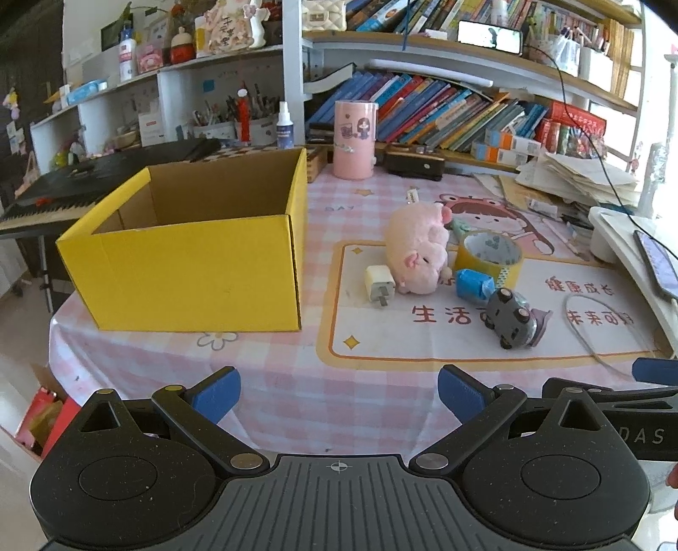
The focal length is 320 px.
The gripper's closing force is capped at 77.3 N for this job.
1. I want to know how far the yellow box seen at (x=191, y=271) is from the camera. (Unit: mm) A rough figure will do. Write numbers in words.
two hundred forty-three millimetres
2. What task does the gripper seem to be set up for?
It seems to be set up to pick up the small items on the table, perhaps to put them in the open box.
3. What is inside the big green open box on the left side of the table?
The box is yellow, not green; its contents can't be seen.
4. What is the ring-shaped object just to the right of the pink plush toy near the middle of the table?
It is a roll of tape.
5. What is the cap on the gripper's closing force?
77.3 N
